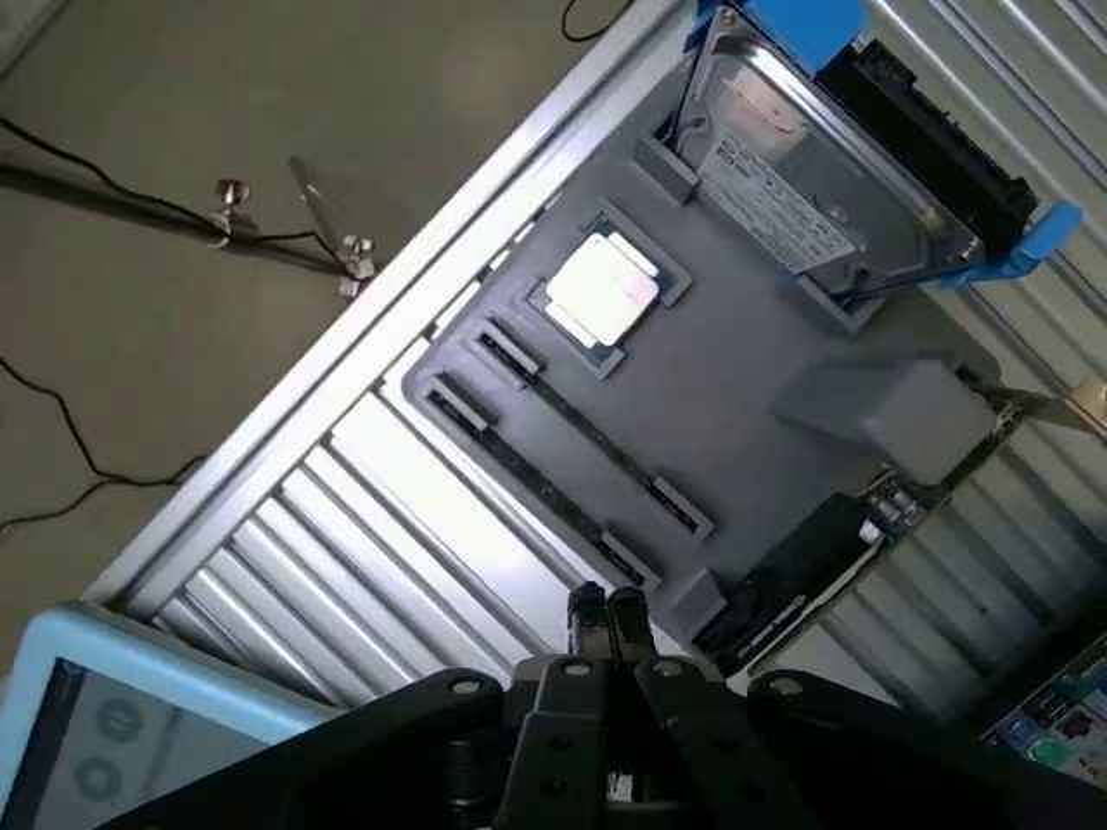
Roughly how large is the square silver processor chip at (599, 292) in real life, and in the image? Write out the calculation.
Actual span ≈ 4.8 cm
Edge pixels: (567, 329), (637, 251)
Span in the image = √((637 − 567)² + (329 − 251)²) = 105 px
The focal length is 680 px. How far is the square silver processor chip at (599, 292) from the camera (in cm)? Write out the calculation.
Distance = focal length × actual span ÷ span in the image = 680 × 4.8 ÷ 105 = 31.1 cm
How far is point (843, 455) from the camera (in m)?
0.33
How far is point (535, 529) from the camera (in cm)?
35.1
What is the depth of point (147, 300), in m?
1.22
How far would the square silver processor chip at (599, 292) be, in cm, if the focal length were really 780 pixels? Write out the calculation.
Distance = focal length × actual span ÷ span in the image = 780 × 4.8 ÷ 105 = 35.7 cm
